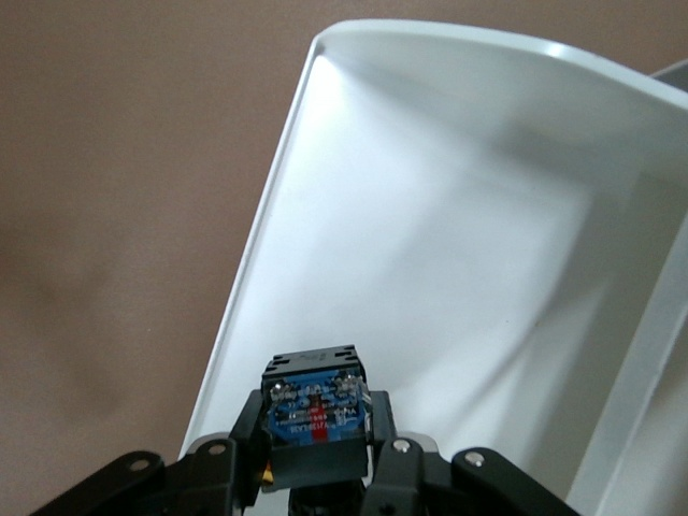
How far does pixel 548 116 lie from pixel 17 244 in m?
0.287

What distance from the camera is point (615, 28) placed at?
0.257 meters

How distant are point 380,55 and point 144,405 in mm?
242

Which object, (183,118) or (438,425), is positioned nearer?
(438,425)

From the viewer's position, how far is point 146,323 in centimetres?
25.3

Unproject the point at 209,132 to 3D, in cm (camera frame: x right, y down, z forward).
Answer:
(-8.1, -7.5, 24.5)

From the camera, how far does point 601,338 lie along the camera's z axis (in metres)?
0.180

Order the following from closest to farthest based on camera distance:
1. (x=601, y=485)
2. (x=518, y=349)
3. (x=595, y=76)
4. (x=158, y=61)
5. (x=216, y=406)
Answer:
(x=595, y=76) → (x=601, y=485) → (x=216, y=406) → (x=518, y=349) → (x=158, y=61)

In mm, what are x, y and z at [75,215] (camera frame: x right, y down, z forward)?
(-160, -26, 243)

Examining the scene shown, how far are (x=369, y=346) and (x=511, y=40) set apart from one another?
136 mm

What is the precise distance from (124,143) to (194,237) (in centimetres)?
6.7

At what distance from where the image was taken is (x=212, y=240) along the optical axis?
0.251 metres

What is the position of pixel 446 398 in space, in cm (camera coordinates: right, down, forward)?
(5.0, 6.9, 20.7)

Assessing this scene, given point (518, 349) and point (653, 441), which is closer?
point (518, 349)

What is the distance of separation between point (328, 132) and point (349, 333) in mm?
90

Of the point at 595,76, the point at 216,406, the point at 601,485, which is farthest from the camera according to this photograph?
the point at 216,406

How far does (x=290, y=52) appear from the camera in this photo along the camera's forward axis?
244 millimetres

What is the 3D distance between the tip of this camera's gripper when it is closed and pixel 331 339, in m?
0.035

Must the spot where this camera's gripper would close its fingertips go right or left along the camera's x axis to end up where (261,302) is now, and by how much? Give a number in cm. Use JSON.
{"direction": "left", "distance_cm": 2.4}

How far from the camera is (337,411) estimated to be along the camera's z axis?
128 millimetres

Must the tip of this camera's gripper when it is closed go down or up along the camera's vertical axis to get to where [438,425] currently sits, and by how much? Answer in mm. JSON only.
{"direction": "down", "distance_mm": 24}

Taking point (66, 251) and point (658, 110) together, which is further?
point (66, 251)

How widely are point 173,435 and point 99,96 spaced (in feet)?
0.691

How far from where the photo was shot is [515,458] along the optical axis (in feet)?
0.659

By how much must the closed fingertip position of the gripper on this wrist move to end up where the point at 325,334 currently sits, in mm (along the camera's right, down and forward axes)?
(1, -26, 23)

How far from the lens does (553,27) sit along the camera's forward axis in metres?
0.254

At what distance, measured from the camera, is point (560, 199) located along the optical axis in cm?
18.8
